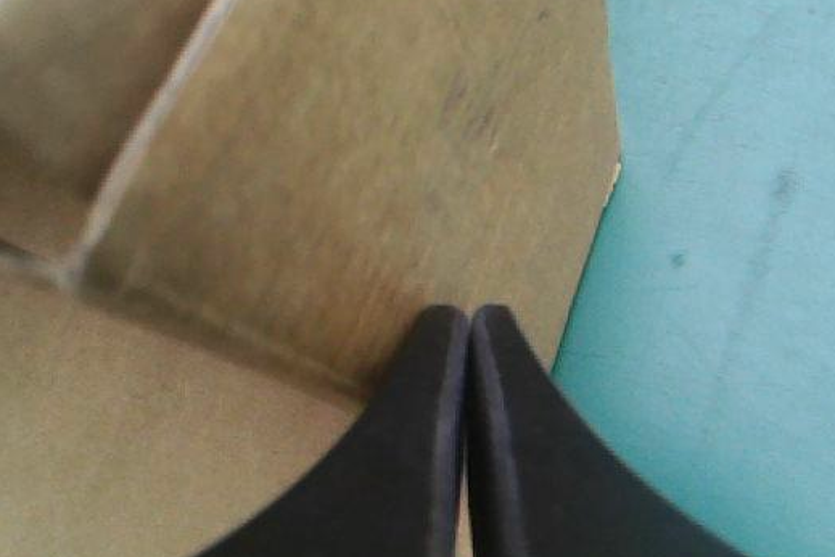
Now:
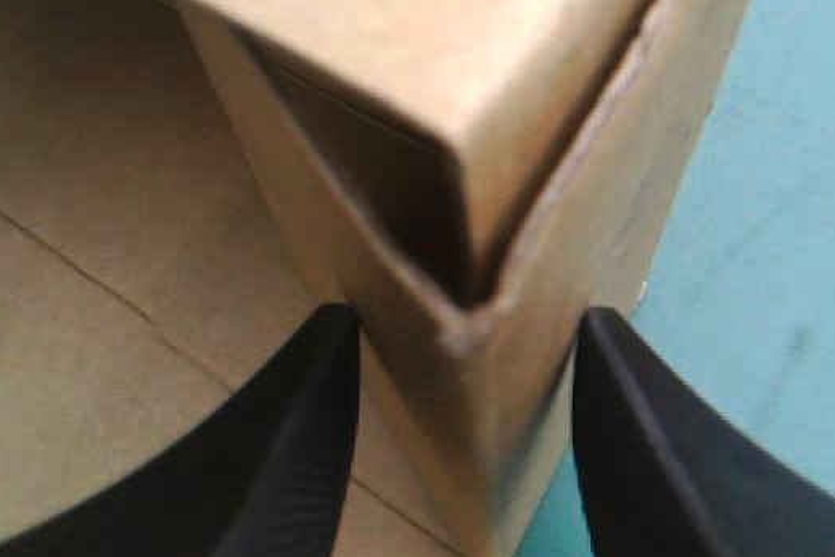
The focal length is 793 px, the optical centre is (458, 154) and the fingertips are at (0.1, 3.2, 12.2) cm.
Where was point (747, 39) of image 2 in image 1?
out of view
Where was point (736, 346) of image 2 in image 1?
[719, 205]
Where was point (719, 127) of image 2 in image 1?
out of view
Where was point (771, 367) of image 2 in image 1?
[758, 217]
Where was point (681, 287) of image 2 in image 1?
[656, 160]
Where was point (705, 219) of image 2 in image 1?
[669, 88]
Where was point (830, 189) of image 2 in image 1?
[791, 26]
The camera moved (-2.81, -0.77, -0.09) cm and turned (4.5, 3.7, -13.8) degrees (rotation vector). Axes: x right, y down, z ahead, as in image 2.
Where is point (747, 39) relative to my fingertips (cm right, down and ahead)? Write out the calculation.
Same point in image 1: out of view, so can't triangulate
Estimated depth ≈ 28.1 cm
Right of the camera = (x - centre x) * depth / focal length = (747 - 458) * 28.1 / 793 = 10.2 cm
Down from the camera = (y - centre y) * depth / focal length = (39 - 154) * 28.1 / 793 = -4.1 cm
From the fingertips = (right, down, depth) - fingertips = (10.2, -4.1, 28.1) - (0.1, 3.2, 12.2) = (10.1, -7.3, 15.9) cm
Between the fingers? no
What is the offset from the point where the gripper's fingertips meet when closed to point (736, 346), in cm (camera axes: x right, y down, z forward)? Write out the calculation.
Same point in image 1: (719, 205)
Lens distortion: small
Without the rotation = (719, 205) rotated by (-4.5, -3.7, 13.8) degrees = (640, 320)
Shift in x = 640 - 736 = -96 px
Pixels from centre = 640 - 458 = 182 px
Depth = (focal length * move right - pixels from centre * move ahead) / shift = (793 * (-2.81) - 182 * (-0.09)) / (-96) = (-2228.33 - (-16.38)) / (-96) = -2211.95 / (-96) = 23.0 cm
Right of the camera = (x - centre x) * depth / focal length = (736 - 458) * 23.0 / 793 = 8.1 cm
Down from the camera = (y - centre y) * depth / focal length = (346 - 154) * 23.0 / 793 = 5.6 cm
From the fingertips = (right, down, depth) - fingertips = (8.1, 5.6, 23.0) - (0.1, 3.2, 12.2) = (8.0, 2.4, 10.8) cm
Between the fingers? no
